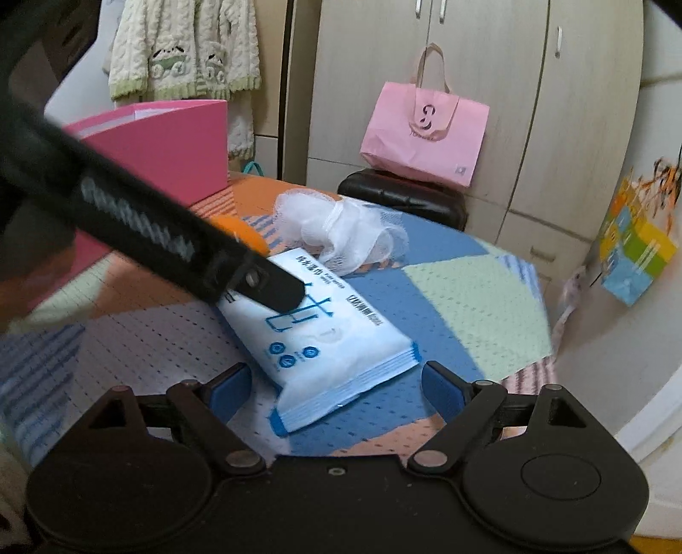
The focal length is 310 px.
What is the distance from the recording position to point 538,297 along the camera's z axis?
0.840 ft

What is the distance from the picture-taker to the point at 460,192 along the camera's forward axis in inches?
34.51

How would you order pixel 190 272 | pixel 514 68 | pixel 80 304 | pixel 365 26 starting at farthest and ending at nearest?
pixel 365 26
pixel 514 68
pixel 80 304
pixel 190 272

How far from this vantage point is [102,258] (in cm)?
22.6

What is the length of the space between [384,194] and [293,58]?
2.091 ft

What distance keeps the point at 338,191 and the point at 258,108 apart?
2.053 feet

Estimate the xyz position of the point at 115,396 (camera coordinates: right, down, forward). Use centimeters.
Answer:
(-6.5, 3.0, 7.4)

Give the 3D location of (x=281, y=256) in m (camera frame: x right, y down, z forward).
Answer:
(-0.037, -0.026, 0.213)

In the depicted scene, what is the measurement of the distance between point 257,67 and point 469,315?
3.768 ft

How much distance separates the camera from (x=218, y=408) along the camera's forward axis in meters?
0.099

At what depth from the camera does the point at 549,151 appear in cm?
72.7

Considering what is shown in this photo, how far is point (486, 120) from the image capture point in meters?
0.685

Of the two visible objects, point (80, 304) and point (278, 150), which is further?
point (278, 150)

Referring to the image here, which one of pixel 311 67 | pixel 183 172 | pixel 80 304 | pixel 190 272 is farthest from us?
pixel 311 67

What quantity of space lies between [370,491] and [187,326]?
0.165 m

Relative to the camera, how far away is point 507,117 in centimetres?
72.8

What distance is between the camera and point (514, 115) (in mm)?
714

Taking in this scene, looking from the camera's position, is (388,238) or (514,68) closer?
(388,238)

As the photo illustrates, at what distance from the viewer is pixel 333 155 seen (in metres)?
1.010

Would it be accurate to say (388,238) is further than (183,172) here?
No

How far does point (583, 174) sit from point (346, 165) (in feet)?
2.616

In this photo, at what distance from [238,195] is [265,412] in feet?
0.908

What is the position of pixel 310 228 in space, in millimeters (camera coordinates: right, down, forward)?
(-18, -48, 223)
